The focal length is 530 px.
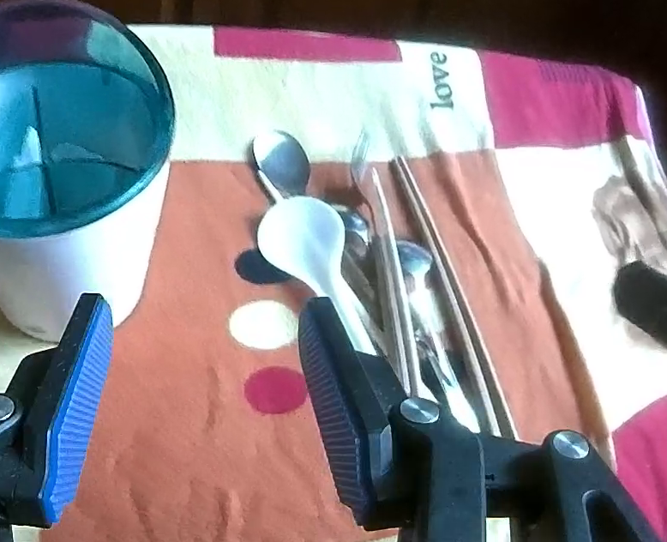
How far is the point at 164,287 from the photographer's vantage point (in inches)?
11.65

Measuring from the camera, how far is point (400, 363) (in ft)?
0.965

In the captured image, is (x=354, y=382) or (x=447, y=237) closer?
(x=354, y=382)

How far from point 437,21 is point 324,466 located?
0.789m

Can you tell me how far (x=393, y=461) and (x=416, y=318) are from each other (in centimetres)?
25.3

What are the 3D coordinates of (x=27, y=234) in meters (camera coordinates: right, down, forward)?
(-0.107, -0.011, 0.164)

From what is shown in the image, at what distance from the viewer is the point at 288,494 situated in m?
0.248

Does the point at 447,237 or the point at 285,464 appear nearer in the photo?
the point at 285,464

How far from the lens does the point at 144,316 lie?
0.281m

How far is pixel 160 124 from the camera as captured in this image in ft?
0.682

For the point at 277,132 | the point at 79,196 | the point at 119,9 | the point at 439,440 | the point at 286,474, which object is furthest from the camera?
the point at 119,9

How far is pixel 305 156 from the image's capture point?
1.248ft

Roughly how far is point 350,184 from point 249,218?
8.4 cm

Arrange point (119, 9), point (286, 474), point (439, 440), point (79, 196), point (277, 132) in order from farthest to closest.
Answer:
1. point (119, 9)
2. point (277, 132)
3. point (286, 474)
4. point (79, 196)
5. point (439, 440)

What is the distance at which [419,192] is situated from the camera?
1.290ft

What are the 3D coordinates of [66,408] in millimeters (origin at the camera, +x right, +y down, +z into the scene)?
(-42, 24, 77)

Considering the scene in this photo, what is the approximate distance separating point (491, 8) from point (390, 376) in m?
0.908

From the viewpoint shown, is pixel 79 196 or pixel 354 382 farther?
pixel 79 196

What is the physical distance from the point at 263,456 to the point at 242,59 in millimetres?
281

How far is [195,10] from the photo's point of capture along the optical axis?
708 mm

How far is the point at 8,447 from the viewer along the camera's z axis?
0.069 meters

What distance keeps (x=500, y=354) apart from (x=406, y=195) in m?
0.136

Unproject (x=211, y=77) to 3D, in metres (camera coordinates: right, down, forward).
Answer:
(-0.087, -0.142, 0.363)
